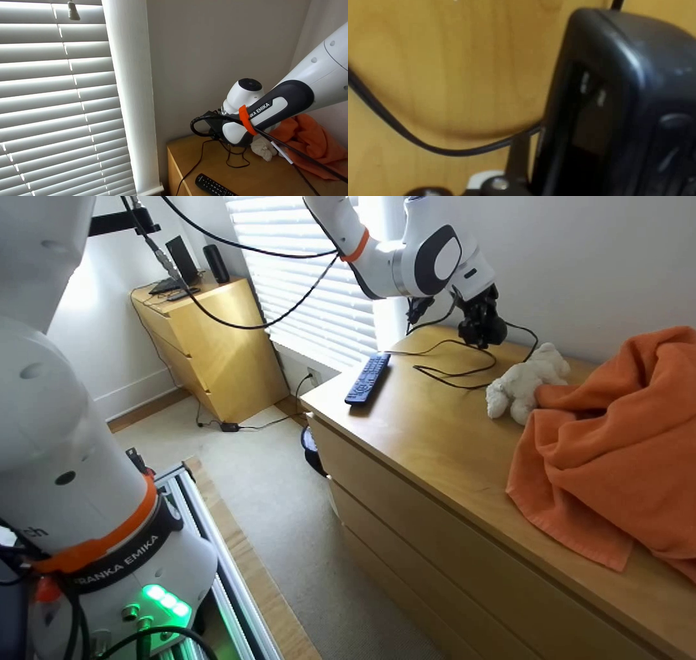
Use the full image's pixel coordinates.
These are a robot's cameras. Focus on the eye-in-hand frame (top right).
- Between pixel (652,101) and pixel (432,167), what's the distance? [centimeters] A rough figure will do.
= 14
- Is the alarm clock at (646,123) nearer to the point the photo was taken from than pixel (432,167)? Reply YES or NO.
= YES
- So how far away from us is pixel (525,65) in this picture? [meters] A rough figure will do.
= 0.20
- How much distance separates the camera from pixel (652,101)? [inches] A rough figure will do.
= 4
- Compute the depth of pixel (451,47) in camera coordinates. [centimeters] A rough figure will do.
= 18
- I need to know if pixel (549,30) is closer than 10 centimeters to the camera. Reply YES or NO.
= NO
